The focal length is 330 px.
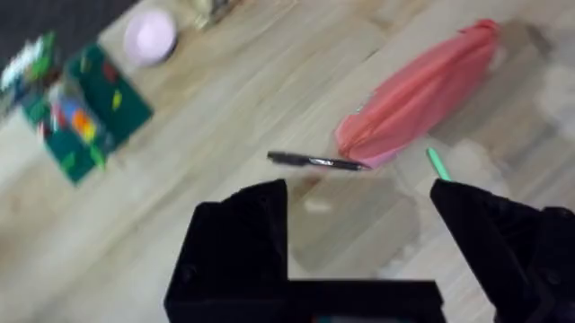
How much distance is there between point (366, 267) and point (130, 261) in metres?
0.335

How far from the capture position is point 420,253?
435mm

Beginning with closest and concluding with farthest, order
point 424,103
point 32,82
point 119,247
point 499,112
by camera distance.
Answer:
point 424,103 < point 32,82 < point 499,112 < point 119,247

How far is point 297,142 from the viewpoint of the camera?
473mm

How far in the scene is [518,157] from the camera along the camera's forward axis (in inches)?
17.29

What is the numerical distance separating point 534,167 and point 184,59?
0.520m

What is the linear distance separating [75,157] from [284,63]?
351 millimetres

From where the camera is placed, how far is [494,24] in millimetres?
391

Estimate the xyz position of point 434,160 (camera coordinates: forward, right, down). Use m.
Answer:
(0.443, 0.202, -0.006)

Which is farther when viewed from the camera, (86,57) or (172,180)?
(86,57)

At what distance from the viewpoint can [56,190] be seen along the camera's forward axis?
1.647 feet

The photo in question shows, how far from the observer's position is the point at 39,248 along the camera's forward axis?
49.3cm

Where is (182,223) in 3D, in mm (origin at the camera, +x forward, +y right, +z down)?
(475, -148, 86)

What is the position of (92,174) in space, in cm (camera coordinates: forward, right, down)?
(49.9, -29.4, 1.5)

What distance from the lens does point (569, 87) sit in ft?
1.461

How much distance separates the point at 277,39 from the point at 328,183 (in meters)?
0.232

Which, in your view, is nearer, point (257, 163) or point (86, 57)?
point (257, 163)

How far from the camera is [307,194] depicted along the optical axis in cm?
46.1

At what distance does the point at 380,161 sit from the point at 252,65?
0.236 metres

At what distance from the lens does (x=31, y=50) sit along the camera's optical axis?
1.383ft

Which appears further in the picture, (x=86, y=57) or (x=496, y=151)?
(x=86, y=57)

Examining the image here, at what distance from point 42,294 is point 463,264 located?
597mm

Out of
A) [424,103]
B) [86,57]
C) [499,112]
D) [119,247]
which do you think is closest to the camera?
[424,103]
